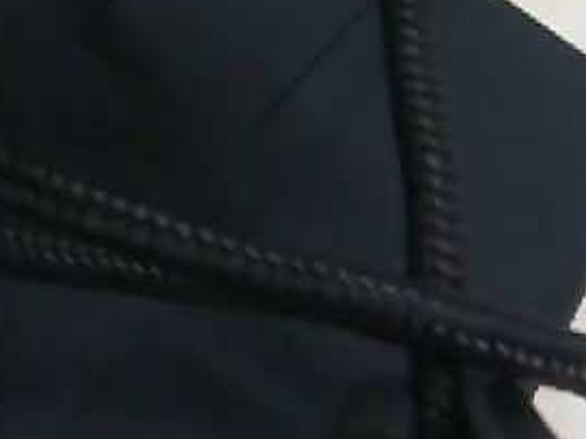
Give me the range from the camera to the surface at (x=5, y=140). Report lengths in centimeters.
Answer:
18.8 centimeters, roughly.
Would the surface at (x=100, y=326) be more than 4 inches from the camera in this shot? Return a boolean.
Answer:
True
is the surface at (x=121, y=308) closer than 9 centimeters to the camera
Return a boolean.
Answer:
False
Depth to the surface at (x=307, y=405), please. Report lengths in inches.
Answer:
I'd estimate 7.0 inches.
